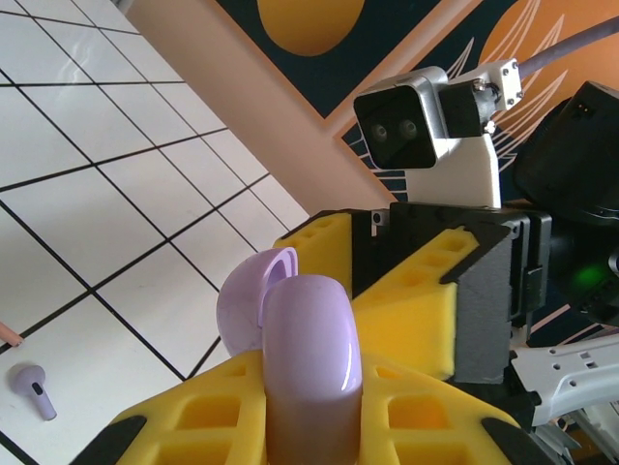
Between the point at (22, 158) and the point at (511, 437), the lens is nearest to the point at (511, 437).
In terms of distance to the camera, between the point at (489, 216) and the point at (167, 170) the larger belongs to the point at (167, 170).
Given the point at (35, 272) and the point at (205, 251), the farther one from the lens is the point at (205, 251).
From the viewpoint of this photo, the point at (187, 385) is 77 mm away.
